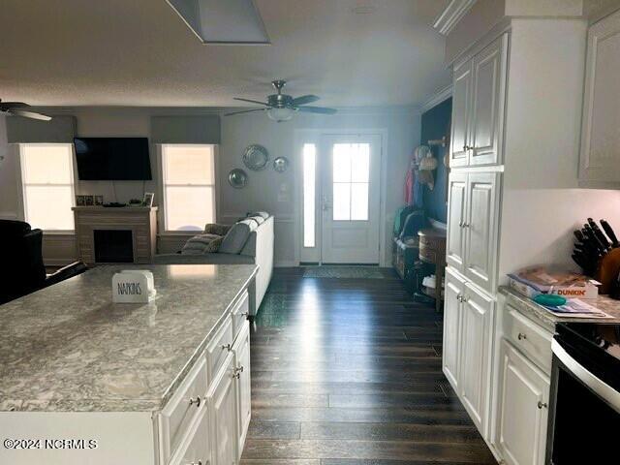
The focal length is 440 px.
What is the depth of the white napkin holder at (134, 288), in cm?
173.5
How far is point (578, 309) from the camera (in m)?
1.737
